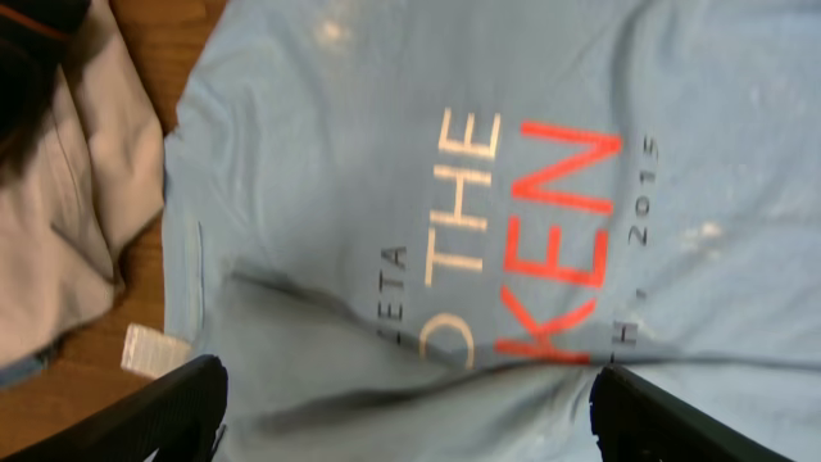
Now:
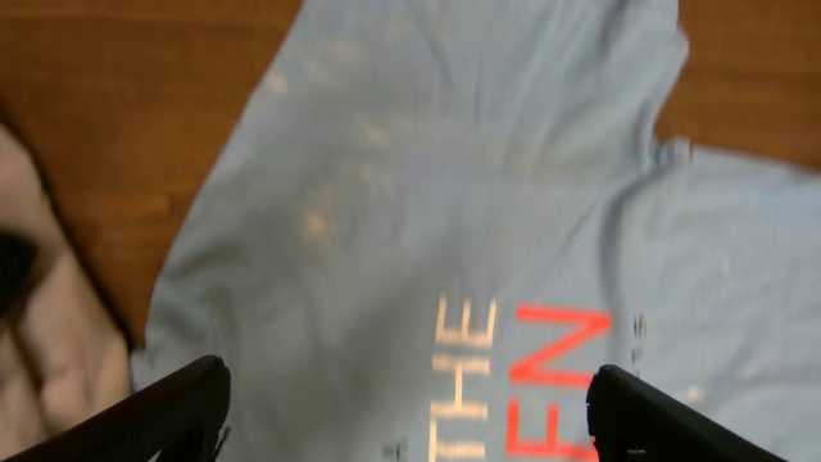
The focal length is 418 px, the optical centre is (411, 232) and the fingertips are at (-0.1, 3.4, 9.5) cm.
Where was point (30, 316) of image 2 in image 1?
[85, 83]
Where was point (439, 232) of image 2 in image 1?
[447, 47]
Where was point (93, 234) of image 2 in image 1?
[141, 34]
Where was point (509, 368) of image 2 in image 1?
[511, 185]
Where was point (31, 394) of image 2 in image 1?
[81, 138]
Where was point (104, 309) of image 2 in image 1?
[144, 91]
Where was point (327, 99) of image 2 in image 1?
out of view
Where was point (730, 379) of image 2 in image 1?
[753, 217]
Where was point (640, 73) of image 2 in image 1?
out of view
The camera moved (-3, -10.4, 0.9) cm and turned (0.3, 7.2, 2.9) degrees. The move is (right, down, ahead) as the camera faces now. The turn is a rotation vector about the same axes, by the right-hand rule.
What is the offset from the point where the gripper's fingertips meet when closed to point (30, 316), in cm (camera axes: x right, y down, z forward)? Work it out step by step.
Match in image 1: (85, 83)
Lens distortion: small
With the camera's turn undone = (85, 83) rotated by (-0.3, -7.2, -2.9) degrees = (-17, 88)
Shift in y = 88 − 316 = -228 px
Pixels from centre = 88 − 232 = -144 px
Depth = (focal length × move down − pixels from centre × move ahead) ÷ shift = (418 × (-10.4) − (-144) × 0.9) ÷ (-228) = (-4347.2 − (-129.6)) ÷ (-228) = -4217.6 ÷ (-228) = 18.5 cm
Right of the camera ≈ -17.1 cm
Down from the camera ≈ 3.8 cm
From the fingertips = (right, down, depth) − fingertips = (-17.1, 3.8, 18.5) − (-0.1, 3.4, 9.5) = (-17.0, 0.4, 9.0) cm
Is that point where the fingertips would close? no
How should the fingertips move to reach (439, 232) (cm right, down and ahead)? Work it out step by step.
Match in image 1: (447, 47)
Lens distortion: small
With the camera's turn undone = (447, 47) rotated by (-0.3, -7.2, -2.9) degrees = (385, 50)
Shift in y = 50 − 232 = -182 px
Pixels from centre = 50 − 232 = -182 px
Depth = (focal length × move down − pixels from centre × move ahead) ÷ shift = (418 × (-10.4) − (-182) × 0.9) ÷ (-182) = (-4347.2 − (-163.8)) ÷ (-182) = -4183.4 ÷ (-182) = 23.0 cm
Right of the camera = (x − centre x) × depth ÷ focal length = (439 − 411) × 23.0 ÷ 418 = 1.5 cm
Down from the camera = (y − centre y) × depth ÷ focal length = (232 − 232) × 23.0 ÷ 418 = 0.0 cm
From the fingertips = (right, down, depth) − fingertips = (1.5, 0.0, 23.0) − (-0.1, 3.4, 9.5) = (1.6, -3.4, 13.5) cm
Is that point where the fingertips would close? no
